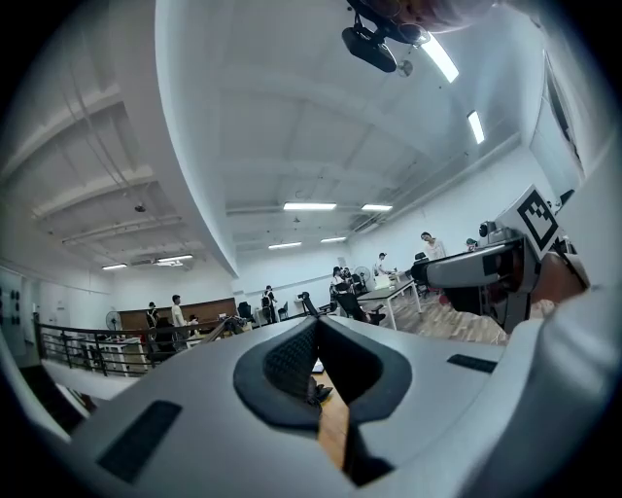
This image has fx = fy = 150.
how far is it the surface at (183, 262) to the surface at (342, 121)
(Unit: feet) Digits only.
22
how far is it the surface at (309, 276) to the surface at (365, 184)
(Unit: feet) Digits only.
15
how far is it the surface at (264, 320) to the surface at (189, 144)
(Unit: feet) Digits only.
19
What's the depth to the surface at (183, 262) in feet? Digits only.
15
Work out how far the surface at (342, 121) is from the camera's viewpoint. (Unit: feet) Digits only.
7
